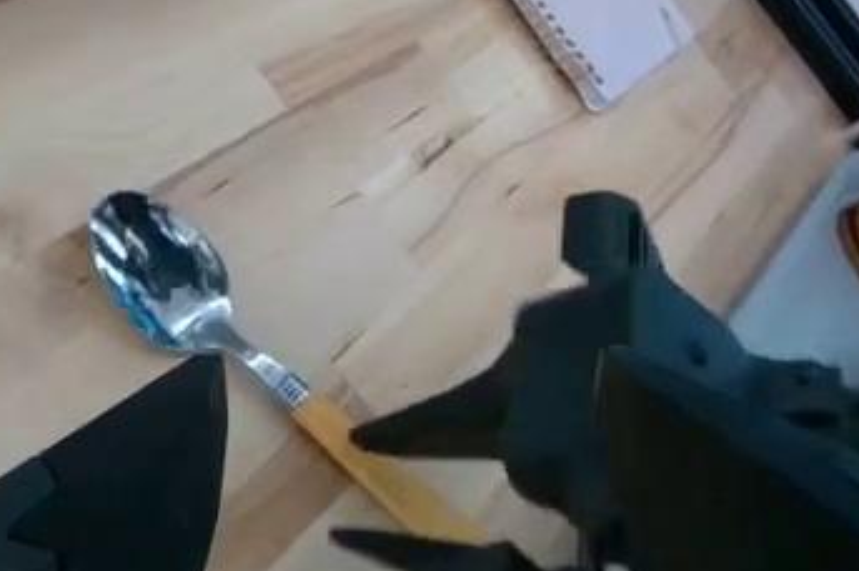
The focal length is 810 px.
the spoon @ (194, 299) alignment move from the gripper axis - Left 2.4 inches, down 2.4 inches
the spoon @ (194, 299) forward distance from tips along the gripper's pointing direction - 6.7 inches
